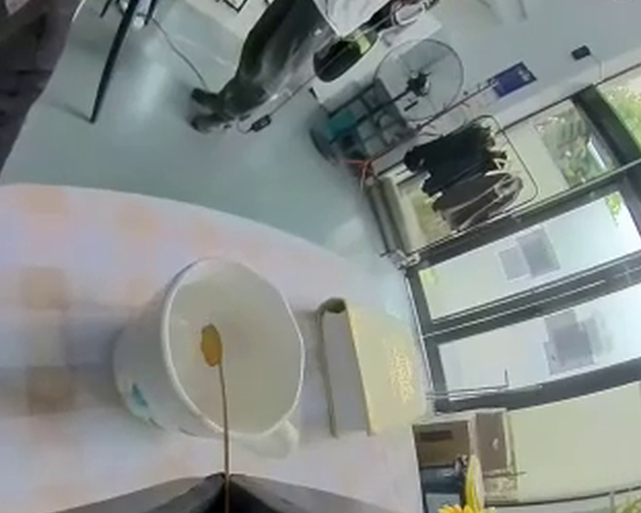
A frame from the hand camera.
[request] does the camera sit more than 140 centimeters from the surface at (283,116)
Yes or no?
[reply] yes
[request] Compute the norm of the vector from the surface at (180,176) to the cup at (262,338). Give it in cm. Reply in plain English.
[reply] I get 131.6 centimeters.
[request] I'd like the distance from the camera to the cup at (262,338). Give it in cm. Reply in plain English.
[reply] Estimated at 18.4 centimeters.
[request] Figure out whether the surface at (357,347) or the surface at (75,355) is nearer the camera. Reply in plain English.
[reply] That would be the surface at (75,355).
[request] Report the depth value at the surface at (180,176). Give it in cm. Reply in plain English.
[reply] Maybe 129.4 centimeters.
